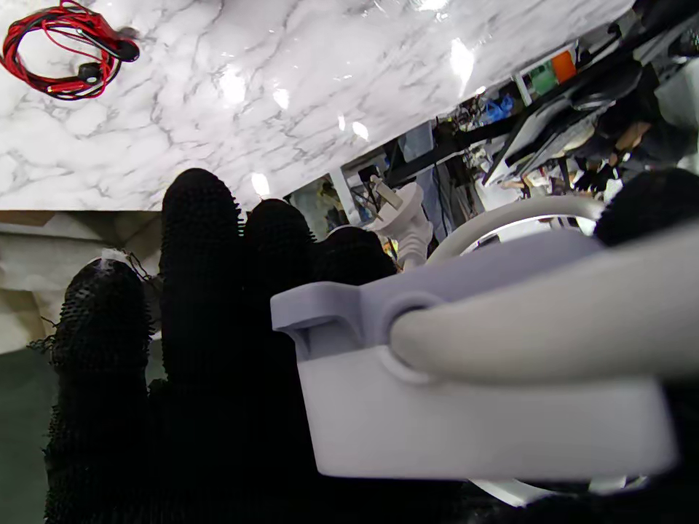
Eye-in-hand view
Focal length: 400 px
Depth of the point at column 435, row 68 minus depth of the red-and-black lead at column 65, row 46? Answer in millimeters. Roughly is fine. Write numbers in words.
Answer: Three hundred five millimetres.
Give me the range from the camera to the point at column 20, row 266. Answer in millimeters. Roughly is fine. Write numbers in words.
Answer: Six hundred eighty-one millimetres.
Please determine whether the point at column 94, row 69 is closer to the camera than the point at column 398, row 407. (yes/no)
Answer: No.
At what distance from the camera does the point at column 231, row 102 appear? Answer in millimeters. Roughly is fine. Write numbers in words.
Answer: Four hundred millimetres.
